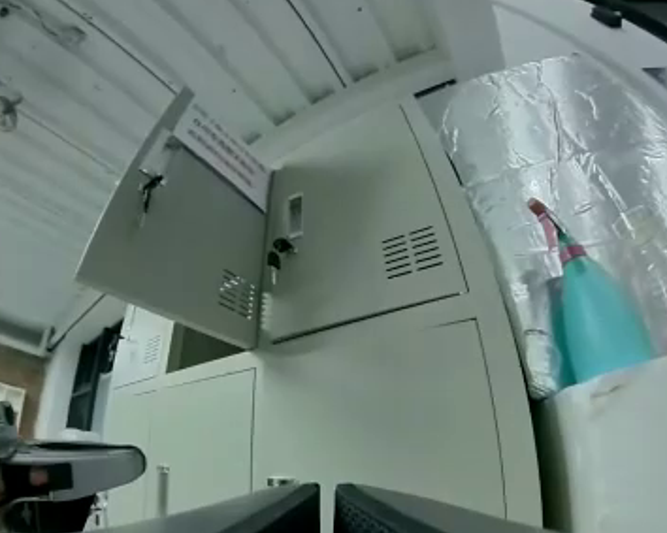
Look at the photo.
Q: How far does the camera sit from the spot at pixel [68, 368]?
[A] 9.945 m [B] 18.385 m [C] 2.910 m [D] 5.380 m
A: C
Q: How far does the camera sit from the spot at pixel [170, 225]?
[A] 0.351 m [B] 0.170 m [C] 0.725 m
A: A
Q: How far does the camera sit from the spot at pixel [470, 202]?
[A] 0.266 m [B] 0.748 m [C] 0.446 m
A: C
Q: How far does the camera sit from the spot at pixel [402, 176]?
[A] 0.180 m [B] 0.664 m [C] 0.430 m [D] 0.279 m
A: C
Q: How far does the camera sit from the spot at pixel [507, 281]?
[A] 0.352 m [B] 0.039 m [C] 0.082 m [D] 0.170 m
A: A
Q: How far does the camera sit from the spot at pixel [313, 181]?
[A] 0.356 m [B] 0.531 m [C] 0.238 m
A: B
